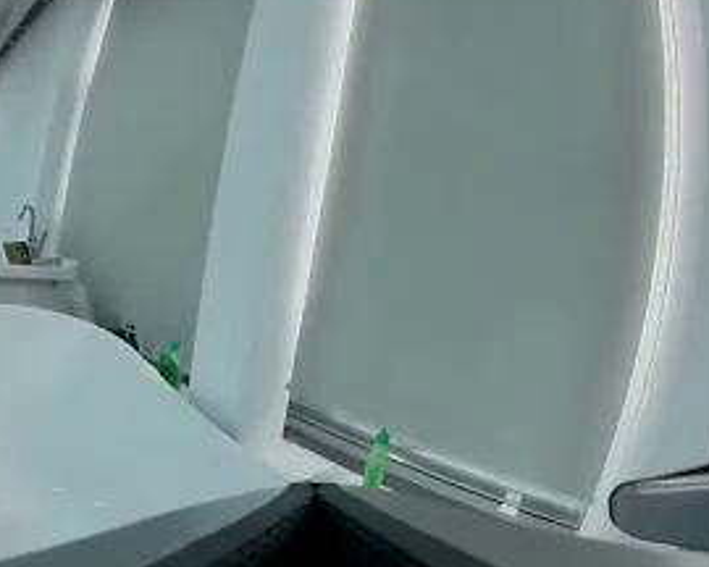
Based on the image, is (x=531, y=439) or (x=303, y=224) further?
(x=303, y=224)

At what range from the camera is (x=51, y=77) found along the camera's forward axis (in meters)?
1.821

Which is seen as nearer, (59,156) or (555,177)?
(555,177)

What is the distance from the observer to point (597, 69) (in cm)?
72.8

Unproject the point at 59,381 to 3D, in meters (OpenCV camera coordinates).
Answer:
(-0.928, 0.313, 1.029)

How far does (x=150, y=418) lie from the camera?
956 millimetres

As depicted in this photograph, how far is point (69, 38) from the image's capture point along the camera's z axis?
5.698ft

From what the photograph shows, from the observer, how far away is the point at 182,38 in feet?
4.630

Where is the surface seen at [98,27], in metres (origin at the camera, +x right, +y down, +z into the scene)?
(-1.471, -1.551, 1.829)

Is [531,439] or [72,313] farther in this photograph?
[72,313]

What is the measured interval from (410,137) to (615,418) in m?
0.745

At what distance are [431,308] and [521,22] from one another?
691mm

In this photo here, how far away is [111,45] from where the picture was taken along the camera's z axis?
174.8 cm

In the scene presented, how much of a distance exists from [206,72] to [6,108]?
242.5 centimetres

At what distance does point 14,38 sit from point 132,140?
287.2cm

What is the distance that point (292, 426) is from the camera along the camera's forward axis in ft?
3.695

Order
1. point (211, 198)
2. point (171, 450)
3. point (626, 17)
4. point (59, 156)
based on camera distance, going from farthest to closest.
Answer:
point (59, 156) > point (211, 198) > point (171, 450) > point (626, 17)

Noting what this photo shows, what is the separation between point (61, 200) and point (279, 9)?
68.43 inches

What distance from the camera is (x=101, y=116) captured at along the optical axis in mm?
1696

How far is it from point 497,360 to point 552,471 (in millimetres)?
256

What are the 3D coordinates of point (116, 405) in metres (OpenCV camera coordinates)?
(-0.708, 0.370, 1.031)

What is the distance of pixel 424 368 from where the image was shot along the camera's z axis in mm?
875

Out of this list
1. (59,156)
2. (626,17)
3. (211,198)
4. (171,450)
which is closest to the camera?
(626,17)
